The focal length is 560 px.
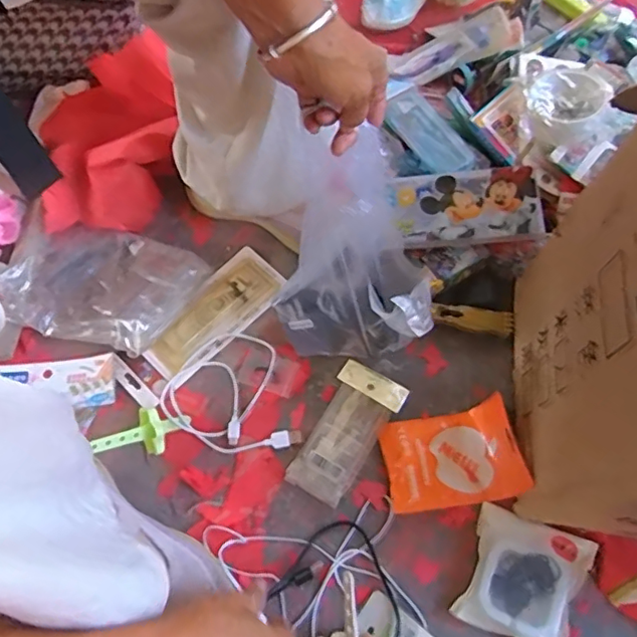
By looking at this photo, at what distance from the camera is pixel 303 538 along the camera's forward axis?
52.0 centimetres

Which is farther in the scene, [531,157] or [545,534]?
[531,157]

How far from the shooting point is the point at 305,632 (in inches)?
19.00

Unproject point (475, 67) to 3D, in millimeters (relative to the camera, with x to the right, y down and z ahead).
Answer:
(201, -321, 714)

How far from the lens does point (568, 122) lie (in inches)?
23.39

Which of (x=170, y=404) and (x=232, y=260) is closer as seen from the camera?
(x=170, y=404)

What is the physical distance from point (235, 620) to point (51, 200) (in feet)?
1.607

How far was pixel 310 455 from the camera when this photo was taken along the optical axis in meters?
0.532

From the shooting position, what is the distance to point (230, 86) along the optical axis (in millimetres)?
485

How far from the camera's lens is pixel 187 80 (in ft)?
1.622

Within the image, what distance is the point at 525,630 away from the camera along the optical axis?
1.544 ft

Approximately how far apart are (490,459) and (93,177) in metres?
0.520

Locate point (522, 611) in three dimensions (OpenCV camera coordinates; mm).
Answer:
(175, 251, 477)

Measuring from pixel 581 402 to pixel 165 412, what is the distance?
0.377 m

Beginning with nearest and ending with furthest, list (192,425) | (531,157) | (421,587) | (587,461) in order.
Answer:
(587,461) < (421,587) < (192,425) < (531,157)

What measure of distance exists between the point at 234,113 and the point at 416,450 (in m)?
0.363

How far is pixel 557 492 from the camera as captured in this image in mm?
451

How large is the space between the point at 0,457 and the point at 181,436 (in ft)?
0.949

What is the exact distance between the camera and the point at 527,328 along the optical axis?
55.0 centimetres

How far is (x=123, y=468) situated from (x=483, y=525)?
1.127 ft

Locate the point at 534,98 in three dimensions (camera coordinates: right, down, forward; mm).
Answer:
(240, -245, 623)

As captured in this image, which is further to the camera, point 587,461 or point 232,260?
point 232,260

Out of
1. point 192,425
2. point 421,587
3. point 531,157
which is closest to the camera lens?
point 421,587
